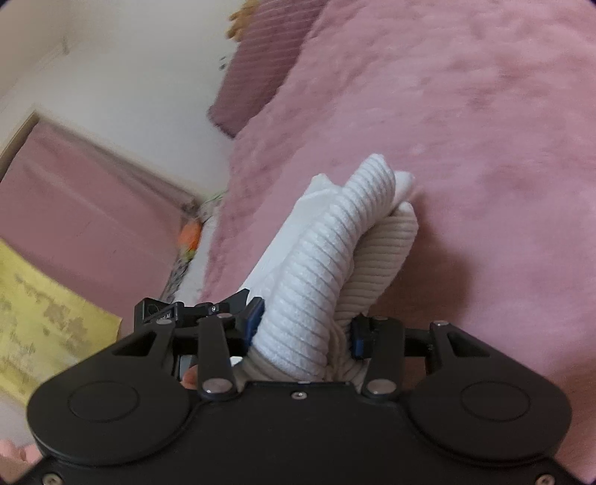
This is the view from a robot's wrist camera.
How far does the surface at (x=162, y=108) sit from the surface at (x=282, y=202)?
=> 4.7 ft.
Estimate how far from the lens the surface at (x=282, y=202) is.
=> 2.6 ft.
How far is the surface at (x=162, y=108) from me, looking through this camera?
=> 5.2 ft.
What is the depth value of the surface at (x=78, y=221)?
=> 4.0 ft.
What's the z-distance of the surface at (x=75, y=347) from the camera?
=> 3.5 ft.
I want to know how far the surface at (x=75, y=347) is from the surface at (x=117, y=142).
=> 4.1 ft.
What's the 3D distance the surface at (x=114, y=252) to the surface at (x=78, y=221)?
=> 1.0 ft.
